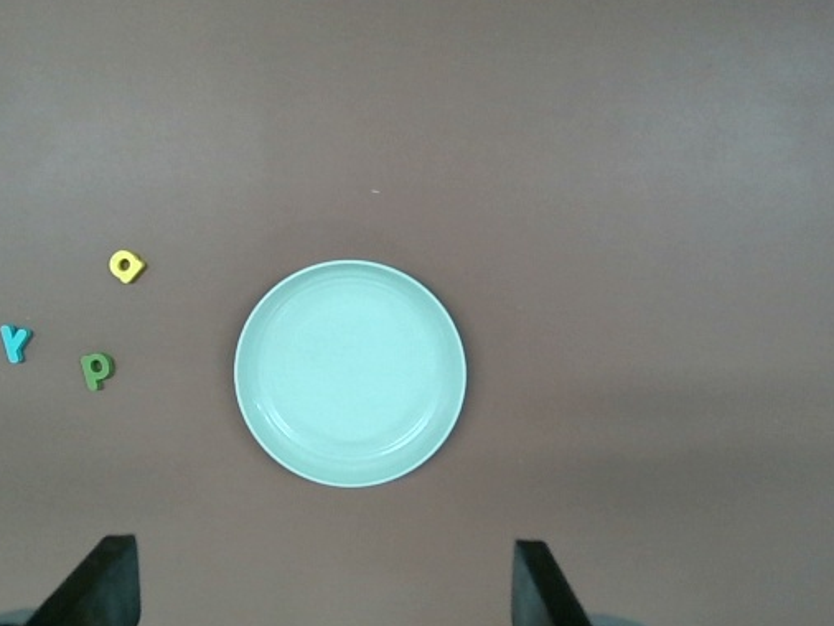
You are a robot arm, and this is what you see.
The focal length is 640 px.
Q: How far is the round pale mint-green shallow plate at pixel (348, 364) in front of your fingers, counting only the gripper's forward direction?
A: Around 40.2 cm.
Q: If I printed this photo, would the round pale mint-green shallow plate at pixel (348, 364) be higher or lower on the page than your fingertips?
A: Higher.
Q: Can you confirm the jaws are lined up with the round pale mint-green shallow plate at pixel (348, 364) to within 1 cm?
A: No.
